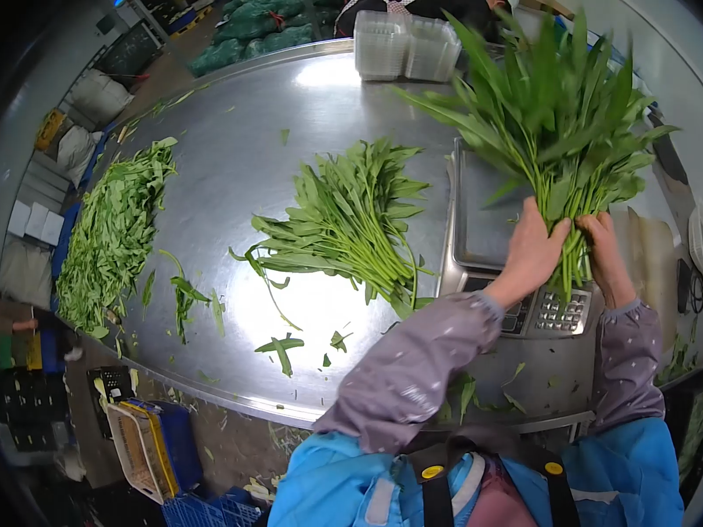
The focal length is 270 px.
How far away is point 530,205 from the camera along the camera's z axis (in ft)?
0.883

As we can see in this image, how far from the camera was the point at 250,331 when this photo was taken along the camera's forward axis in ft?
1.740

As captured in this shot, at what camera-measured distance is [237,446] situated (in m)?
1.215

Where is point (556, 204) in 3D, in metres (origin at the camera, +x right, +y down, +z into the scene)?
(0.225, -0.068, 0.229)

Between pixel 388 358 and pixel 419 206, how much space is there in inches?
14.05

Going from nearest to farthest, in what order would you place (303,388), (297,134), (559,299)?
(559,299) < (303,388) < (297,134)

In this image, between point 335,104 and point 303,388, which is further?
point 335,104

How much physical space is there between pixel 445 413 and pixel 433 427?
39 millimetres

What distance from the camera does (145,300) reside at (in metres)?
0.609

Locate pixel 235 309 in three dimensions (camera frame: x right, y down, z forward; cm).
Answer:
(-25.5, 9.9, 55.0)

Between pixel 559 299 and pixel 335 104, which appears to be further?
pixel 335 104

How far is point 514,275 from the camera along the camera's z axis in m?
0.244

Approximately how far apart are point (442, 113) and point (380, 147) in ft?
0.738

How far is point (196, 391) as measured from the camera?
1.589ft

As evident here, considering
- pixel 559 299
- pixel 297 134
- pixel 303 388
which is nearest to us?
pixel 559 299

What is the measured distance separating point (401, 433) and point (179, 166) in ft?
3.036

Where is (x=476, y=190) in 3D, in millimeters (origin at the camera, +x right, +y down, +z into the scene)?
(209, -125, 411)

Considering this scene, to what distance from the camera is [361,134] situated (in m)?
0.617

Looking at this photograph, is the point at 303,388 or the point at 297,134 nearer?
the point at 303,388

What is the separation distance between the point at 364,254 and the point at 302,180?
0.728ft

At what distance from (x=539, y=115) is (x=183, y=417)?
6.364ft

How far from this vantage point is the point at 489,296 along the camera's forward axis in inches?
9.63

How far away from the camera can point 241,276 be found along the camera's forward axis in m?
0.567
